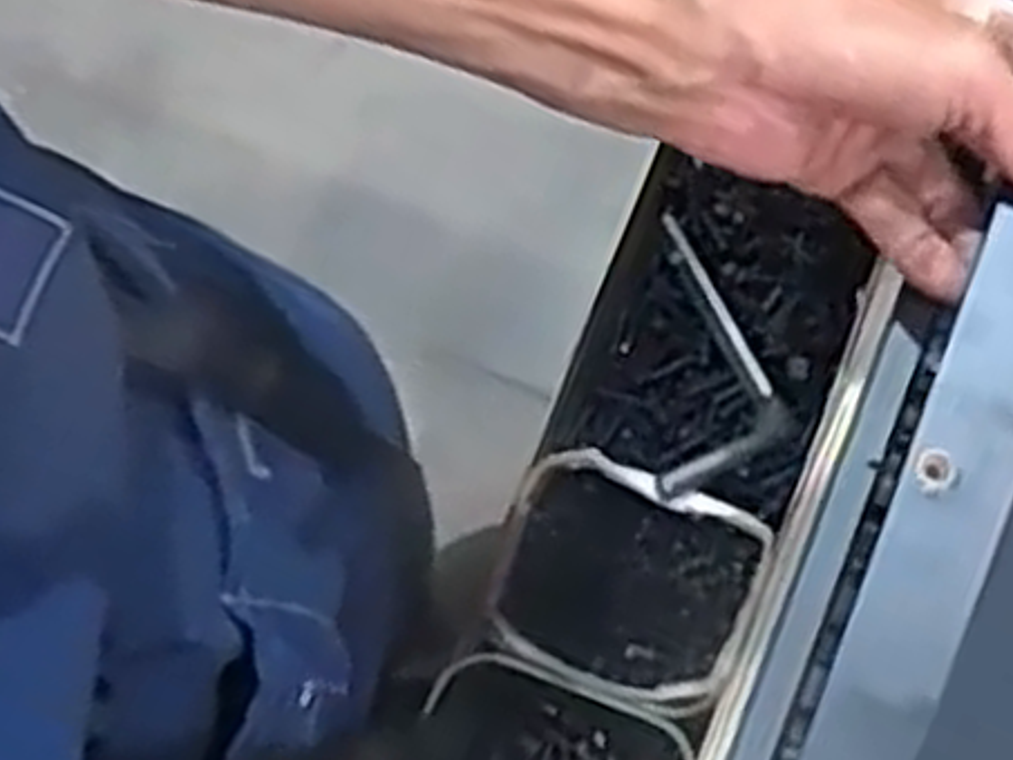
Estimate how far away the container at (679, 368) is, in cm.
85.3
